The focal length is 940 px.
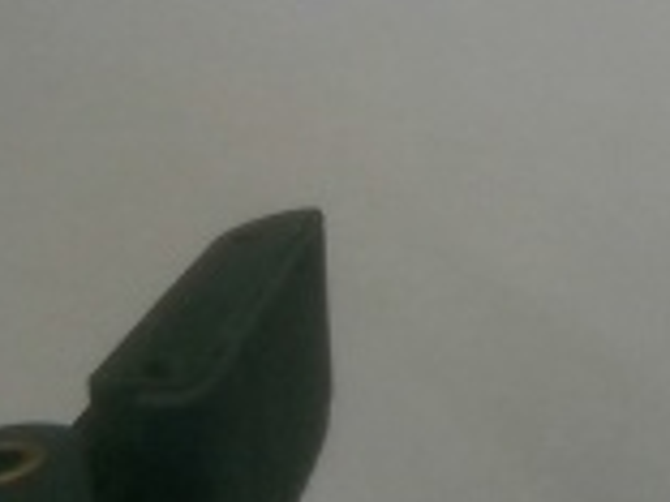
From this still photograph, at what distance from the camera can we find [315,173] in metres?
0.250

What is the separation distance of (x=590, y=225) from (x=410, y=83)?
2.88 inches

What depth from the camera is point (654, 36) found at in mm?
263

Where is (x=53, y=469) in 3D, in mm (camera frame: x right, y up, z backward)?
(-19, -15, -69)

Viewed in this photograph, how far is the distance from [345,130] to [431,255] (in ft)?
0.169

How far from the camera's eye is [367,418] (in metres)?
0.202

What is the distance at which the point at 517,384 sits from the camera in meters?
0.199

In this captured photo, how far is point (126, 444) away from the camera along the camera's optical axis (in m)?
0.072

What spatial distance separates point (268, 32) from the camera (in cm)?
29.3

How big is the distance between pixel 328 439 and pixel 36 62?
0.544 feet

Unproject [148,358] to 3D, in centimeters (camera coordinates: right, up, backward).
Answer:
(-1.4, -0.8, -7.6)

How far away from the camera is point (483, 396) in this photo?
199mm

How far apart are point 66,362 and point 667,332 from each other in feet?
0.442

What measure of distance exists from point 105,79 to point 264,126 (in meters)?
0.056

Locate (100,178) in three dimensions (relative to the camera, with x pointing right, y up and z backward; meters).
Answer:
(-0.060, 0.020, -0.264)

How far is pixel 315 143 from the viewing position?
25.8cm

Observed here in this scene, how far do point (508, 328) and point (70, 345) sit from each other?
3.93 inches

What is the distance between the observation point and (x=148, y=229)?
0.814 feet
